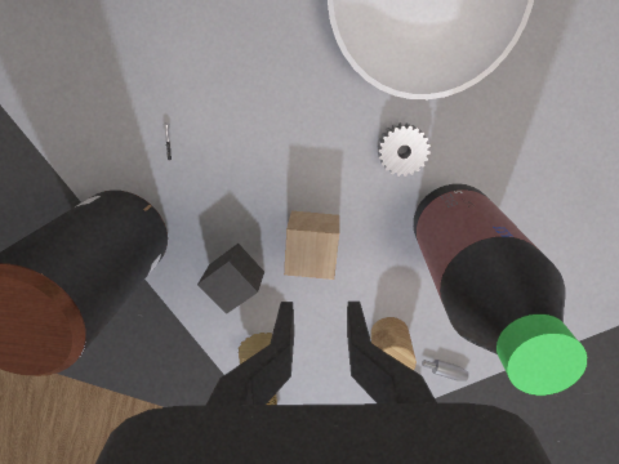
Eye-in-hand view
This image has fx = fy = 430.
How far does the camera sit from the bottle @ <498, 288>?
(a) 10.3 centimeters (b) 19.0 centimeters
(b) 19.0 centimeters
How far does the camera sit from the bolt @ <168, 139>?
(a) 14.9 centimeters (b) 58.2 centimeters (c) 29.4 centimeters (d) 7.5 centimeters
(c) 29.4 centimeters
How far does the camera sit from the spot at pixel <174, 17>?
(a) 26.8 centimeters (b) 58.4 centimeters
(a) 26.8 centimeters
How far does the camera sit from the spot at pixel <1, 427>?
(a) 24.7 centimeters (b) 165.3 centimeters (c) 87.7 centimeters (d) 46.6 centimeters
(b) 165.3 centimeters
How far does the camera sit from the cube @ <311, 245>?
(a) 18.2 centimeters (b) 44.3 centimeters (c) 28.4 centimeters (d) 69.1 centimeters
(c) 28.4 centimeters
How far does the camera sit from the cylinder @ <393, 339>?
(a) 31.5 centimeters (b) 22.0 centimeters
(a) 31.5 centimeters
